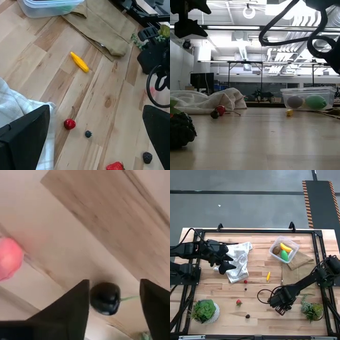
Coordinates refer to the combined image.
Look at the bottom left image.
Input: If you measured straight from point 1,278 to the dark berry at 105,297 with a ruler, what would you get (cm)?
Output: 6.9
Input: does the dark berry at 105,297 exceed 6.1 centimetres in distance from the camera
(yes/no)
Output: Yes.
Input: Which has the larger depth value, point 145,275 or point 24,202?
Output: point 145,275
Input: Where along the depth axis is point 156,192, counting from the camera (cm)?
Output: 9.2
Input: Estimate how far point 24,202 lies from point 145,275 in the physical scene. (Unit: cm)
Output: 9.9
Input: So how far away from us is point 1,278 in this picture (cm)?
Output: 10.4
